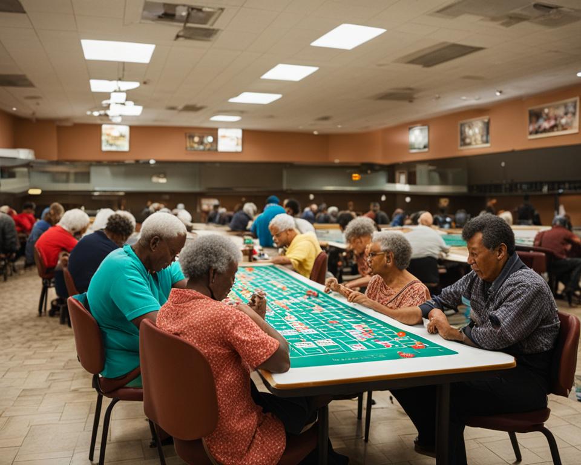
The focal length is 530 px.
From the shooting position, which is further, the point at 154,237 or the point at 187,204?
the point at 187,204

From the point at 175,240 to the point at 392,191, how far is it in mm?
16594

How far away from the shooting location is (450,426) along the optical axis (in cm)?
257

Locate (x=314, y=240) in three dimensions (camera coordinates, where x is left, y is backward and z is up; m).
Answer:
(-0.25, -5.61, -0.09)

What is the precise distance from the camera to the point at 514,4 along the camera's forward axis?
634 cm

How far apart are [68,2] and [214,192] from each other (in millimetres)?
12832

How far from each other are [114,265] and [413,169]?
1551 cm

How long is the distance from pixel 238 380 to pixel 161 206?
35.5 ft

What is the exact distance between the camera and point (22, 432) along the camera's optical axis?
3.64m

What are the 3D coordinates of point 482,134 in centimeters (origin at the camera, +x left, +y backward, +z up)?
(-528, -1448, 269)

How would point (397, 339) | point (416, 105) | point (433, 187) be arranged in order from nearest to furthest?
point (397, 339)
point (416, 105)
point (433, 187)

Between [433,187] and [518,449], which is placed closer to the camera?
[518,449]

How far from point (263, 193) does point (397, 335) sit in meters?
17.1

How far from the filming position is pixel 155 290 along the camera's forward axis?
3373 millimetres

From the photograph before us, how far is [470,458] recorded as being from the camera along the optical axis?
3.25 m

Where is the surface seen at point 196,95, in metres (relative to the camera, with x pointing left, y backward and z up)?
(2.22, -12.50, 3.25)

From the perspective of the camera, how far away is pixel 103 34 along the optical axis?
764 cm

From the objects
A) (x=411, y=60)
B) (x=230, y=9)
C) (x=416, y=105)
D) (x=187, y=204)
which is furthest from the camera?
(x=187, y=204)

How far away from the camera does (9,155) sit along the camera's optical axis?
14625mm

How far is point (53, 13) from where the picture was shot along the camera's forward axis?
668 centimetres

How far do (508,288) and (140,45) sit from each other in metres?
7.43

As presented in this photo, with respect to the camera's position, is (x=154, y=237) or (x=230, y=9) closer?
(x=154, y=237)

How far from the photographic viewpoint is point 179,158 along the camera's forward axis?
62.3ft
